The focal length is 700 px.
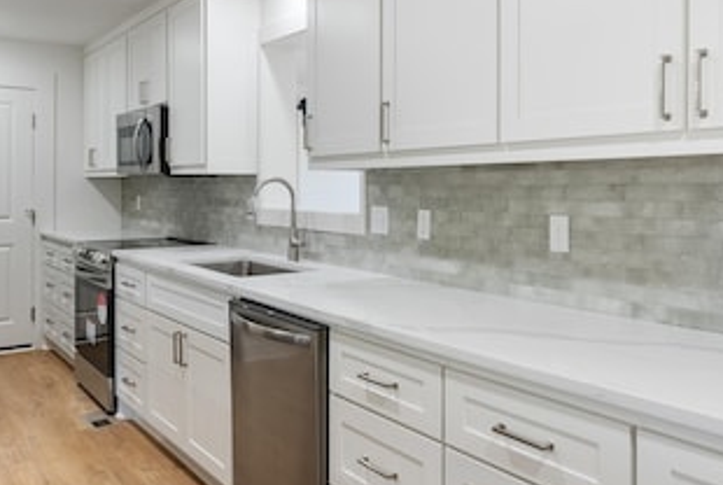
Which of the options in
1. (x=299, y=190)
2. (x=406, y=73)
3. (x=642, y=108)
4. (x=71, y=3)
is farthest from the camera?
(x=71, y=3)

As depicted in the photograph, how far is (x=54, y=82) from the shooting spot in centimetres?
541

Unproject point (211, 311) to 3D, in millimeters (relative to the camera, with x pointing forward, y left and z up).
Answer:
(2762, 587, -260)

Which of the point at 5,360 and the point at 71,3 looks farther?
the point at 5,360

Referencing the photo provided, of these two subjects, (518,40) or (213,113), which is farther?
(213,113)

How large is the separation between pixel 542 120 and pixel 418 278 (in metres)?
1.04

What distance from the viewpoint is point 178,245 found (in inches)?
168

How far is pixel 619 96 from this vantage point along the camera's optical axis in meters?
1.58

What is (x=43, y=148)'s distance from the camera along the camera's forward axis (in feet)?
17.8

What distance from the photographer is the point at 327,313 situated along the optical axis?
6.71 feet

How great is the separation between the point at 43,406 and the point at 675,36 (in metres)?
3.89

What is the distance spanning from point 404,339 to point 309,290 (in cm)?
78

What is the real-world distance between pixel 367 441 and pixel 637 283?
85 centimetres

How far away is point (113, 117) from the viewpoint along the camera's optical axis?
483 cm

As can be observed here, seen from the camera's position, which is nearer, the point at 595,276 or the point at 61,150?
the point at 595,276

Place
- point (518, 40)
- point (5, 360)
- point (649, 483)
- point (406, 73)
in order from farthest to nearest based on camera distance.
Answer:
point (5, 360) → point (406, 73) → point (518, 40) → point (649, 483)

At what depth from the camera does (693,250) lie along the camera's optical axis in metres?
1.76

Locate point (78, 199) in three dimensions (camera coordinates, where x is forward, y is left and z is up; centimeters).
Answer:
(560, 227, 36)

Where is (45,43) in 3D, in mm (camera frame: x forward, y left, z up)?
(5324, 2452, 1559)

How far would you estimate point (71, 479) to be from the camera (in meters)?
3.13

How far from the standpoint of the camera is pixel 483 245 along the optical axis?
2.37m

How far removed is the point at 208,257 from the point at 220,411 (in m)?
1.04

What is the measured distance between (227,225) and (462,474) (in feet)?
9.17
